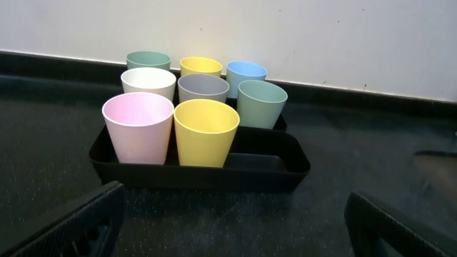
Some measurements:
How much further along its pointing direction must the tool tip go to reach the level of the pink cup? Moving straight along its axis, the tool tip reaches the level of the pink cup after 13.2 cm.
In this picture, the pink cup is left of the gripper or right? The lateral correction needed for the pink cup is to the left.
